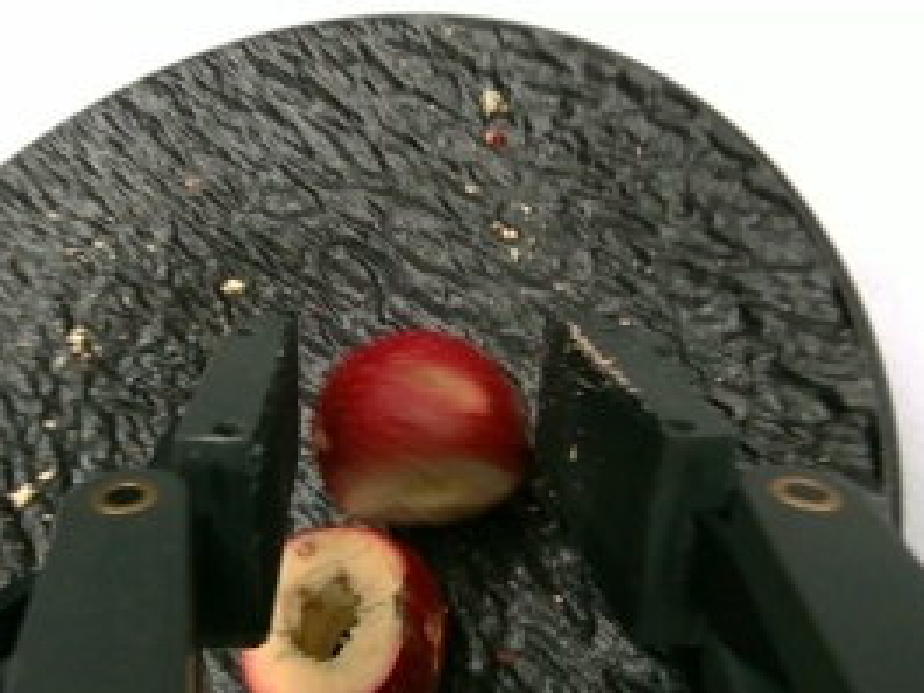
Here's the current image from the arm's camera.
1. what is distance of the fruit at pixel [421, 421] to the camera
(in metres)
0.089
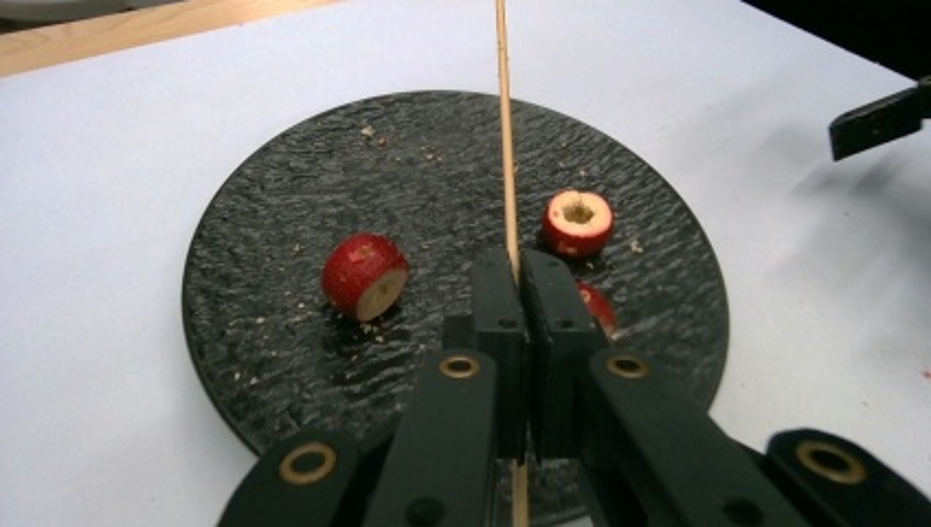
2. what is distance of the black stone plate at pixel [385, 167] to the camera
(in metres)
0.228
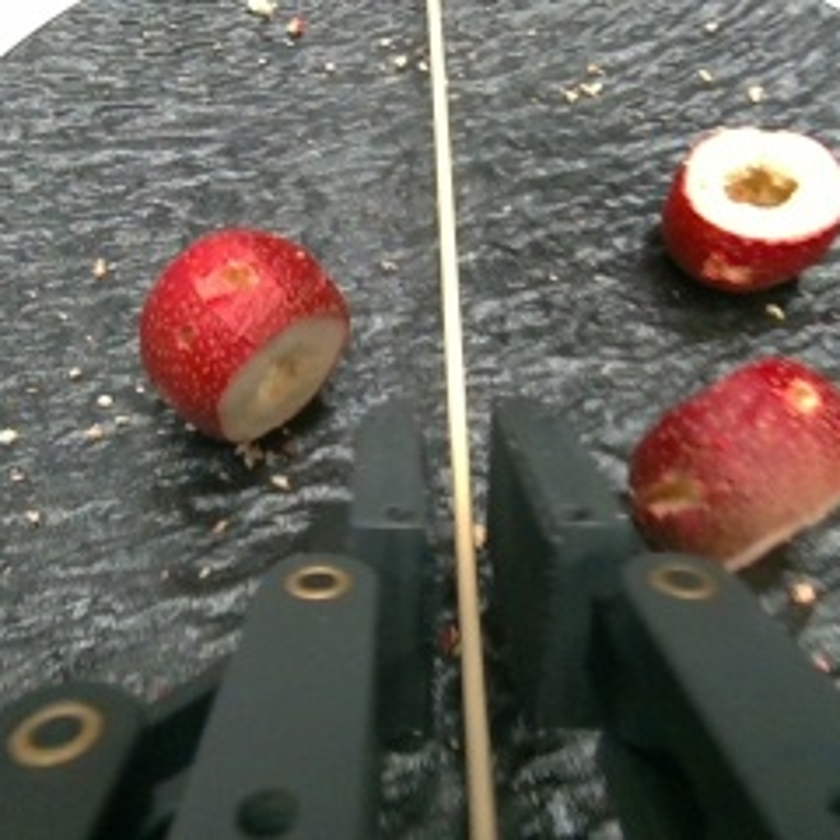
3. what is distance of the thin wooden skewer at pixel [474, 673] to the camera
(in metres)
0.085
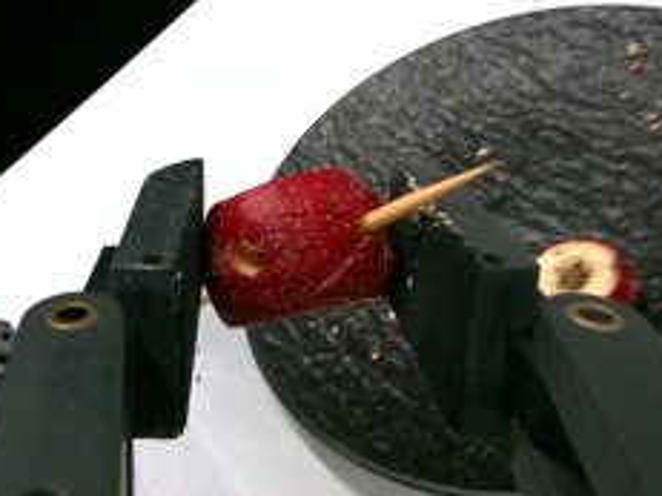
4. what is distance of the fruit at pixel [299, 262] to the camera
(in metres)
0.087
